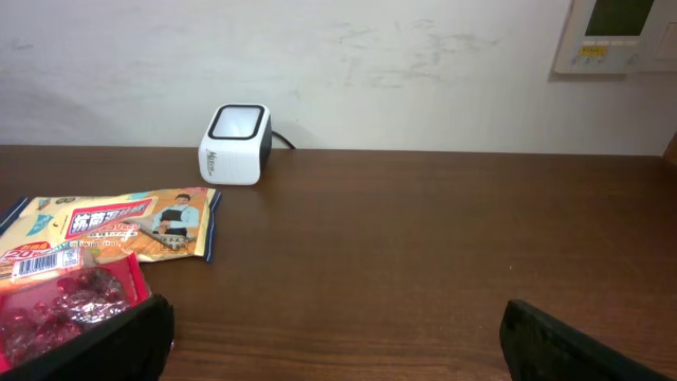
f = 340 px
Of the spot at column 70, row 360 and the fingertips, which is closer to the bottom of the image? the spot at column 70, row 360
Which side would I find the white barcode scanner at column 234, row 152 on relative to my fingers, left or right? left
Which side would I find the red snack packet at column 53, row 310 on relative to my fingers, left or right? left
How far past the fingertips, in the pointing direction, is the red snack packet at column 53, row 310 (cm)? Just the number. 11.9
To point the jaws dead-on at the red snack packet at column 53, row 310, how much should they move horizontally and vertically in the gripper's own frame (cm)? 21.0 to the left and 11.6 down
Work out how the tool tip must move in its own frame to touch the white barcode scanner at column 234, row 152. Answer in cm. 14.6 to the left, 8.3 down and 39.1 forward
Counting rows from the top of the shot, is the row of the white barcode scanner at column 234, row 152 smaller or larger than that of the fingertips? smaller
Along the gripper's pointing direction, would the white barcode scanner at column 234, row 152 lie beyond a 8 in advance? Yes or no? yes
